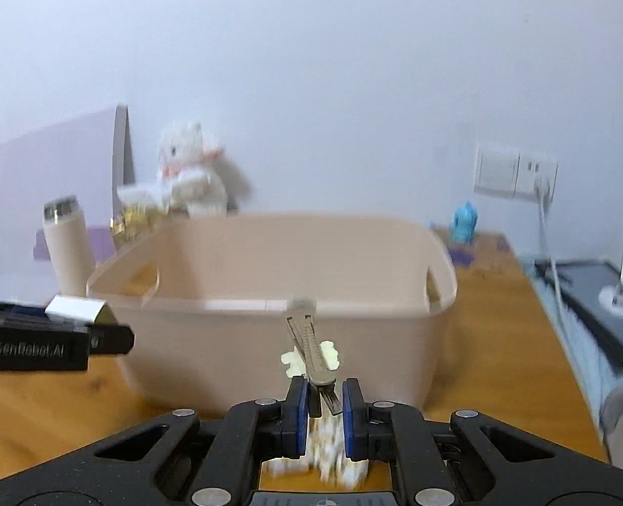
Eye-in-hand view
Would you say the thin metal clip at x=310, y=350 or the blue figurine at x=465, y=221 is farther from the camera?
blue figurine
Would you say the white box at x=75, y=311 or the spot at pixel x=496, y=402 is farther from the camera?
spot at pixel x=496, y=402
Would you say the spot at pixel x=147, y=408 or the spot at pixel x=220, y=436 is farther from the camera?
spot at pixel x=147, y=408
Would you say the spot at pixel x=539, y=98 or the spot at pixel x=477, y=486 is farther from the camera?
spot at pixel x=539, y=98
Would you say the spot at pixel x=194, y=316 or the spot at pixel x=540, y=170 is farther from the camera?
spot at pixel x=540, y=170
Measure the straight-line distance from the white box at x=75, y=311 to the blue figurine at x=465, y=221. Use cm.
62.7
